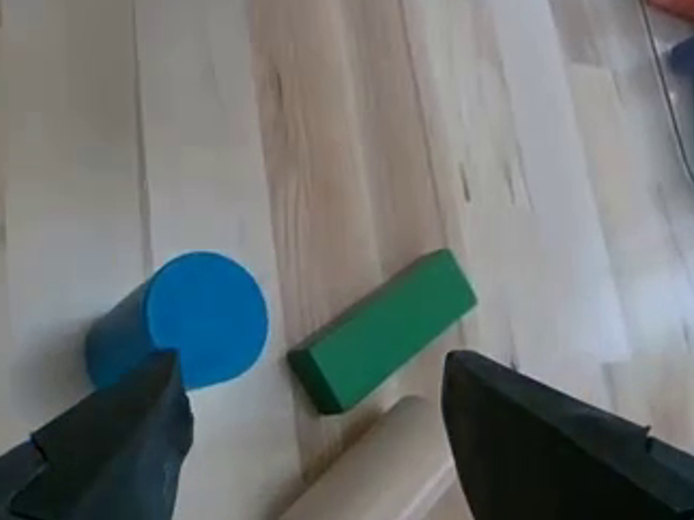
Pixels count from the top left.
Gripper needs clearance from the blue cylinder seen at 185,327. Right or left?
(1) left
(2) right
2
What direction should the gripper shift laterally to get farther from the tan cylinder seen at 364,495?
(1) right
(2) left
2
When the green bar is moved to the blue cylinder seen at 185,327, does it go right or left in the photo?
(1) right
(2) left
2
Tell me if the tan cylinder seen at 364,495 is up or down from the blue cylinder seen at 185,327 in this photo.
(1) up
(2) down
2
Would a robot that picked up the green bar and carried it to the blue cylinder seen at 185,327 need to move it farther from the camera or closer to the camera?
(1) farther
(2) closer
2
